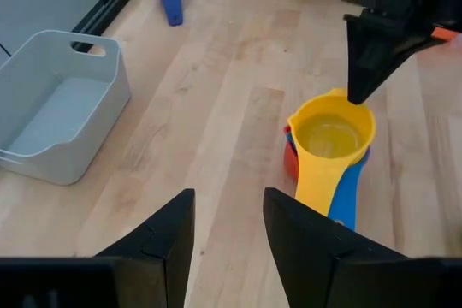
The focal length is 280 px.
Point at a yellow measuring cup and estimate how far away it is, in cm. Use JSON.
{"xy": [332, 123], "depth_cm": 31.5}
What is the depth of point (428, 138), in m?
0.351
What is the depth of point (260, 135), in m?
0.369
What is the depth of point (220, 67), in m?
0.448
